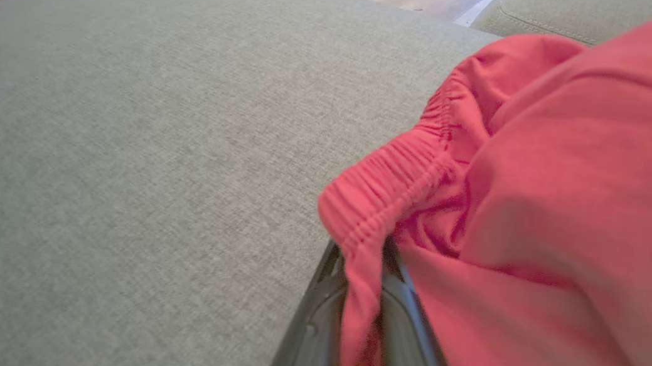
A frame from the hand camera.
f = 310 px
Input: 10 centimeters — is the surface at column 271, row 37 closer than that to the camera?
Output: nope
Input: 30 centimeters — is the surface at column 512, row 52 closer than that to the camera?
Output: yep
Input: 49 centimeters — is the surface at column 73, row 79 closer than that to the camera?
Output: yep
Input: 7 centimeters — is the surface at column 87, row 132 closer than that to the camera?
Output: nope
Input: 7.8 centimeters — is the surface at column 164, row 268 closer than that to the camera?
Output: nope
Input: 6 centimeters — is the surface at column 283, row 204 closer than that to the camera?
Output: nope
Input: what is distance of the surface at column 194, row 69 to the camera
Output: 19.7 centimeters
